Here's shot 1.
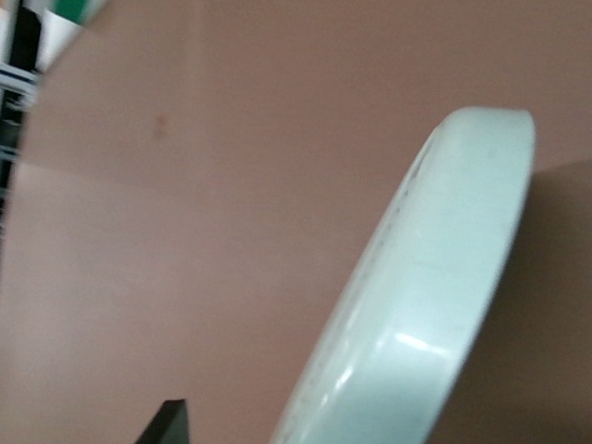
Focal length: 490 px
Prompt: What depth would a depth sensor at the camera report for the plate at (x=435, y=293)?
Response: 11 centimeters

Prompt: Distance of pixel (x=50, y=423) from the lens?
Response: 65 centimeters

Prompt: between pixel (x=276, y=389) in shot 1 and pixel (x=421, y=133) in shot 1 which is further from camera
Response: pixel (x=276, y=389) in shot 1

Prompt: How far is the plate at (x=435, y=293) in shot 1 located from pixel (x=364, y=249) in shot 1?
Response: 18 centimeters

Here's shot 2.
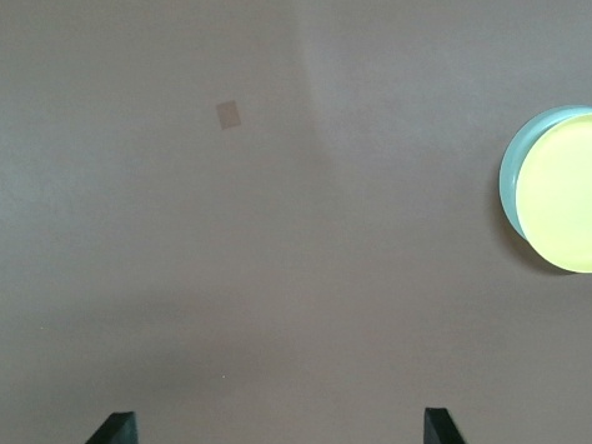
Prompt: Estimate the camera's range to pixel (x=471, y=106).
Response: 57 centimeters

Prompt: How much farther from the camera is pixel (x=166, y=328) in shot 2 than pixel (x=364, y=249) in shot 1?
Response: 30 centimeters

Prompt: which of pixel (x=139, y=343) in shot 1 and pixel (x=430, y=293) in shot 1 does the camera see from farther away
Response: pixel (x=139, y=343) in shot 1

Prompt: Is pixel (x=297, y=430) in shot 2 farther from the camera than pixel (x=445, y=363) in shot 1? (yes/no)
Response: yes

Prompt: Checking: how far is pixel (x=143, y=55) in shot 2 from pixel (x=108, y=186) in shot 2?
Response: 16 centimeters

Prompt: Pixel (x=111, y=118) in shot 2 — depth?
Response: 58 centimeters

